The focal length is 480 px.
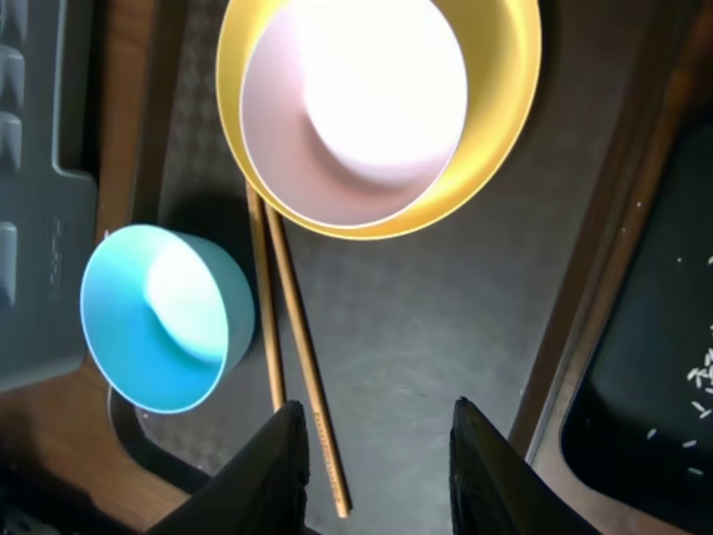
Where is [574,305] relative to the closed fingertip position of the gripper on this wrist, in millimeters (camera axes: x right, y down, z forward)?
(111, -15, 154)

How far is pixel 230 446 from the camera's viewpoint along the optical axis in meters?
0.352

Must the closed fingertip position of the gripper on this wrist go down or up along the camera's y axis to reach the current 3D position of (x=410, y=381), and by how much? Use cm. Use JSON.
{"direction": "down", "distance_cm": 3.4}

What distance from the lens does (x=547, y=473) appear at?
0.875ft

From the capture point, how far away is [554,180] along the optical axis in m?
0.245

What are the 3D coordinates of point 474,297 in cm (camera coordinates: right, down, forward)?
(6.7, 1.7, 26.9)

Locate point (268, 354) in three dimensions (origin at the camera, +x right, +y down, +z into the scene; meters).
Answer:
(-0.058, 0.058, 0.323)

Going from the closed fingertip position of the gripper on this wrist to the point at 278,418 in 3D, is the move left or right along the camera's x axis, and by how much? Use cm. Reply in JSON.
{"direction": "left", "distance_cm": 1.7}

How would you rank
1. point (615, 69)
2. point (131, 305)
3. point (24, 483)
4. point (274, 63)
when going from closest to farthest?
1. point (615, 69)
2. point (274, 63)
3. point (131, 305)
4. point (24, 483)

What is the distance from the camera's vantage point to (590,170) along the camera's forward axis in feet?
0.779

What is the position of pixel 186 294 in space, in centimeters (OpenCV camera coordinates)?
(-12.1, 2.0, 34.8)

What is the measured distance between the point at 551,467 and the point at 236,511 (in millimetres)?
252

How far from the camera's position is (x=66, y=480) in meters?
0.437

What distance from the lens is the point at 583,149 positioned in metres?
0.237

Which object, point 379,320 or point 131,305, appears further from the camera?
point 131,305

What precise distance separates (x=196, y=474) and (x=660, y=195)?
0.357 meters

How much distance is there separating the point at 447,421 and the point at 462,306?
0.071 metres

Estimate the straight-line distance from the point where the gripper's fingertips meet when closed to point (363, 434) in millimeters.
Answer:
226

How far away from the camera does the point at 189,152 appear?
13.01 inches

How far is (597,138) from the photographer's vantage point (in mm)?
234

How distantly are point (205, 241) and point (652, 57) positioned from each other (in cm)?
27.3

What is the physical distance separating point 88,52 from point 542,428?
0.395 metres

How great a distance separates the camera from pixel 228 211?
32.4cm

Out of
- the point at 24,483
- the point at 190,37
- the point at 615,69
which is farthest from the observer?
the point at 24,483

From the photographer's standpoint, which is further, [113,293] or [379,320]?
[113,293]

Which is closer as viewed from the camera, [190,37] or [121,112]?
[190,37]

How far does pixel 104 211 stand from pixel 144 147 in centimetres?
7.2
